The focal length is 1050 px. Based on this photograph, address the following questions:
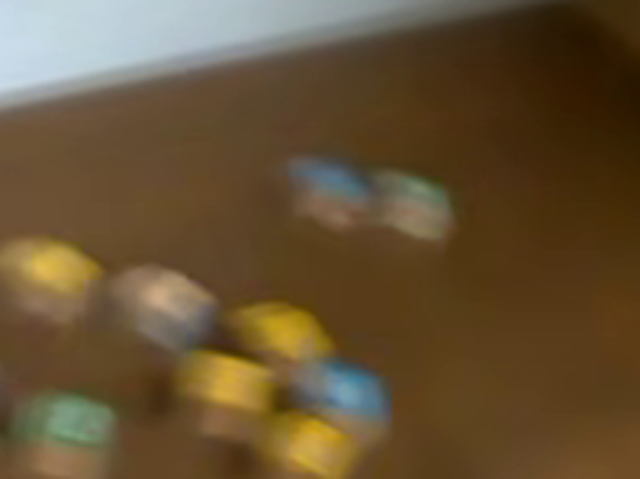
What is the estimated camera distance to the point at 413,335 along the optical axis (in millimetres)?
710

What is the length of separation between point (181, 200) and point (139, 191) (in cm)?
2.9

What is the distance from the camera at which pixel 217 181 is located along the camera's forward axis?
2.508ft

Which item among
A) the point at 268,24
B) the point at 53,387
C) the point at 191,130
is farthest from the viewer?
the point at 268,24

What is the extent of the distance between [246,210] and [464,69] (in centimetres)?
33.5

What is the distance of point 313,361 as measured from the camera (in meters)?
0.64

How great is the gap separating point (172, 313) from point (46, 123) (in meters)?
0.19

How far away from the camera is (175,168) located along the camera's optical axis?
0.76 metres

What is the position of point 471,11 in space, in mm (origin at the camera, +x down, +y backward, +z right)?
(-242, -1080, 160)

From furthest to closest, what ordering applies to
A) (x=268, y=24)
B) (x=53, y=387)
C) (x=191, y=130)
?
(x=268, y=24) → (x=191, y=130) → (x=53, y=387)

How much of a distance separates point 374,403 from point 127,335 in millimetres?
156

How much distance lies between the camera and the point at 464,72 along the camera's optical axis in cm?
98.4

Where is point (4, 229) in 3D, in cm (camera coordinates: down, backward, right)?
(-0.8, -67.4, -19.7)

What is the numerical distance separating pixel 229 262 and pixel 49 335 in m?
0.14

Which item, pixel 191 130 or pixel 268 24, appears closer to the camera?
pixel 191 130

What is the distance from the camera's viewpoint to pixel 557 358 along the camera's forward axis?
73.3 cm

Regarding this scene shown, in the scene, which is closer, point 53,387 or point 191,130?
point 53,387

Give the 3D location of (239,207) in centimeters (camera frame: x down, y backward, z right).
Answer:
(-2.4, -75.4, -5.6)

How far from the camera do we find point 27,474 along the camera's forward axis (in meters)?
0.56

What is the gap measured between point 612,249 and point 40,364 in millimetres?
464

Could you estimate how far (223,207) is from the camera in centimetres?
75.0

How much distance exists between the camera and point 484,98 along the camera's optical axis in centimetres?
96.1
